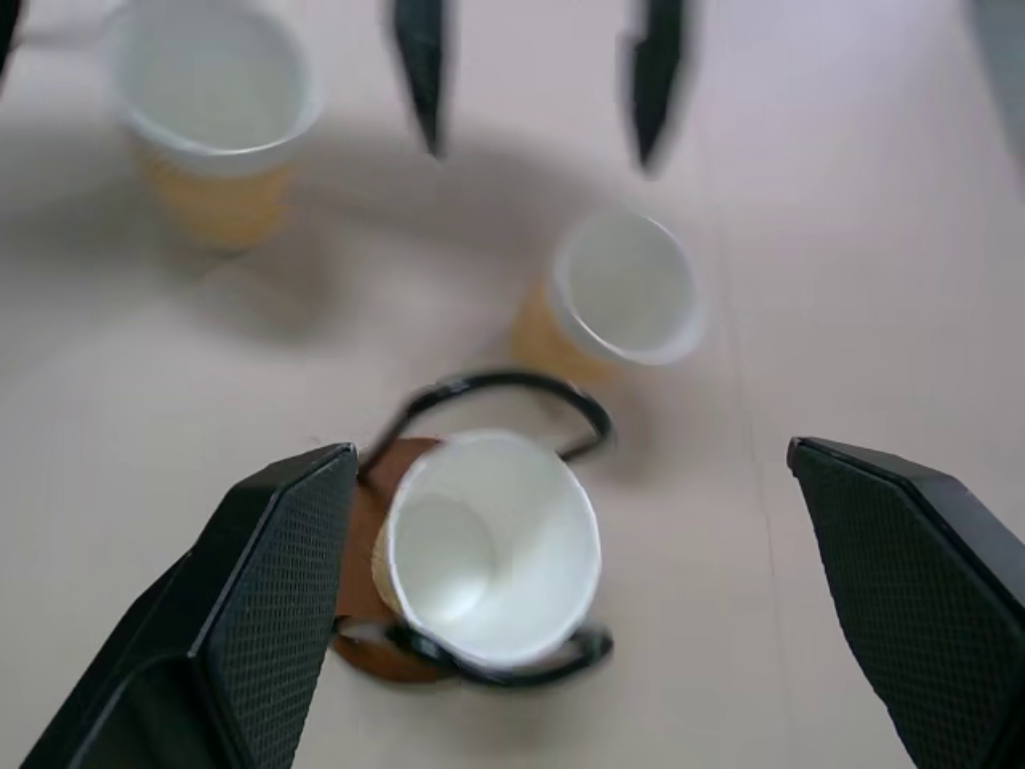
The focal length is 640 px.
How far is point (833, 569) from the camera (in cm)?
9.0
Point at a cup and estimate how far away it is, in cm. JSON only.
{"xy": [204, 156], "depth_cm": 21.9}
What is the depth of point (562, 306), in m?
0.272
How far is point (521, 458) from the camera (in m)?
0.218
